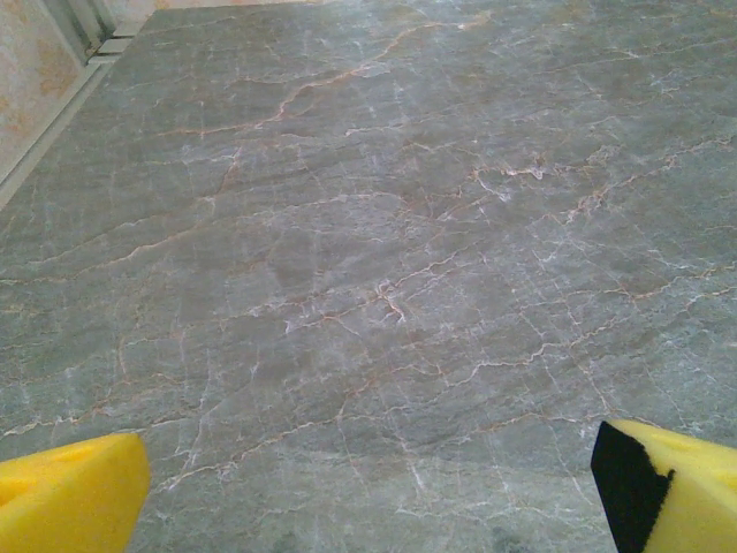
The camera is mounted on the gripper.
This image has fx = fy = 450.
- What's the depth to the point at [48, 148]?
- 11.4 inches
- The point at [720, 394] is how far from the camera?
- 6.4 inches
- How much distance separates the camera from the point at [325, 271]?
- 8.3 inches
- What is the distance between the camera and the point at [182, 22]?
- 15.1 inches
